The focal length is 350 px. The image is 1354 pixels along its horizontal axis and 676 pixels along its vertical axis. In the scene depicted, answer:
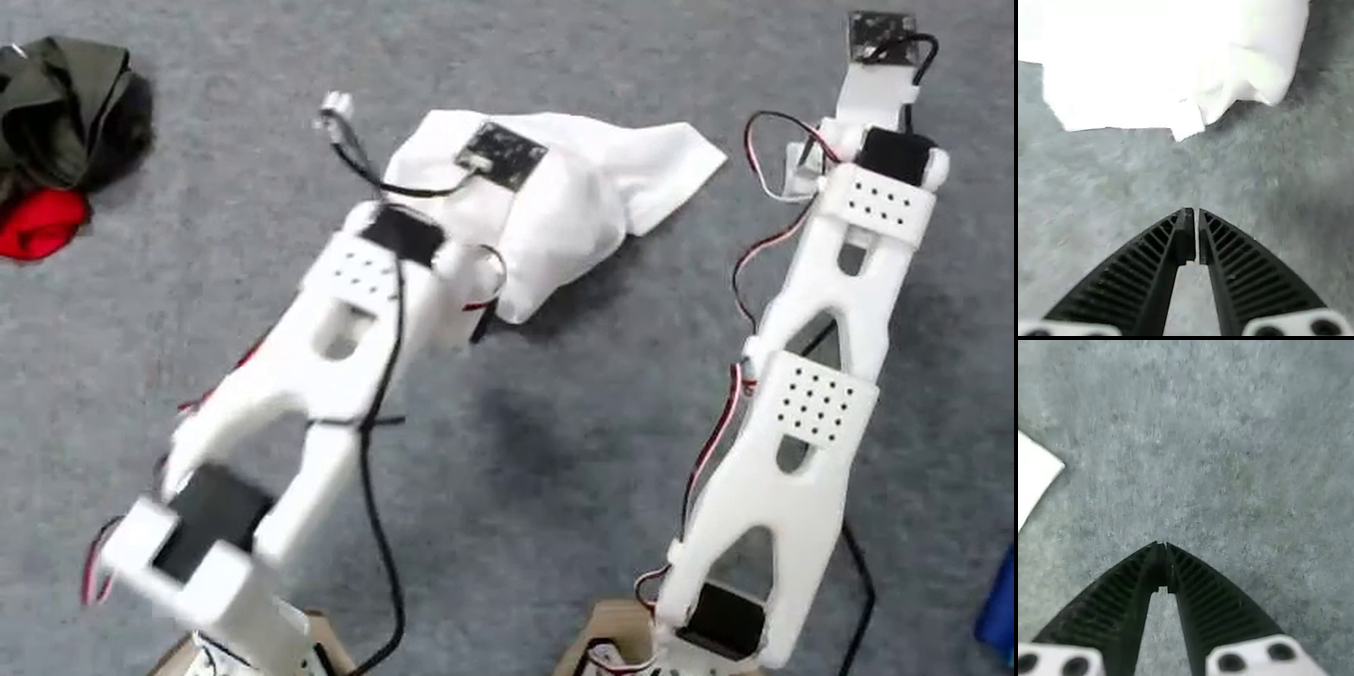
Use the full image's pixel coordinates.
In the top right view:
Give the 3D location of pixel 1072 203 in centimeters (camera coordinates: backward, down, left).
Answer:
(-19.0, 1.9, 5.9)

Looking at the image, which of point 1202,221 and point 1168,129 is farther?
point 1168,129

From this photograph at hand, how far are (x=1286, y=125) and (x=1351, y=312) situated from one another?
0.106 m

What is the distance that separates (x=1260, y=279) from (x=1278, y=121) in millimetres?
97

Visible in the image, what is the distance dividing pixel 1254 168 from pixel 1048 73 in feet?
0.370

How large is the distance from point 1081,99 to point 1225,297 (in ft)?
0.419

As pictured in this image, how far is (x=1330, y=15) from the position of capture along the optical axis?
15.8cm

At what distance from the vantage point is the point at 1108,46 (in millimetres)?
173

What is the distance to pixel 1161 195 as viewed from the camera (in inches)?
7.25

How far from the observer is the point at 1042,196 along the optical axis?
191 mm

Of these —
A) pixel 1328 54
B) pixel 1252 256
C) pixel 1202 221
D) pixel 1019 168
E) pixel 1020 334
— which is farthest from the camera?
pixel 1019 168

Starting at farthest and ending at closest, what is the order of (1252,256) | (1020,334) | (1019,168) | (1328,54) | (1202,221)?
(1019,168) → (1328,54) → (1202,221) → (1252,256) → (1020,334)

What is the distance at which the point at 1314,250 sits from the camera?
0.181 metres

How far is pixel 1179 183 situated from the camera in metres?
0.182

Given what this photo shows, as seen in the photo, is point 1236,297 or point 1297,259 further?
point 1297,259

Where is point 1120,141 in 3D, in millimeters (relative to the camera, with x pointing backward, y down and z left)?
(-181, -13, 33)

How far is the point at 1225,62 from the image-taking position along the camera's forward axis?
0.162m

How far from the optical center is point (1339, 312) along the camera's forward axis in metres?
0.186

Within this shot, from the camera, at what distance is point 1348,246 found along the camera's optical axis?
0.586 ft

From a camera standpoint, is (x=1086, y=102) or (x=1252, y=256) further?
(x=1086, y=102)

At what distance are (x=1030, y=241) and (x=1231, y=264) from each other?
0.451 feet

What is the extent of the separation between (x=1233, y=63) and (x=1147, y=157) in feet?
0.206

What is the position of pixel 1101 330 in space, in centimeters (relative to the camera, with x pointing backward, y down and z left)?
(-7.4, 3.3, 1.7)
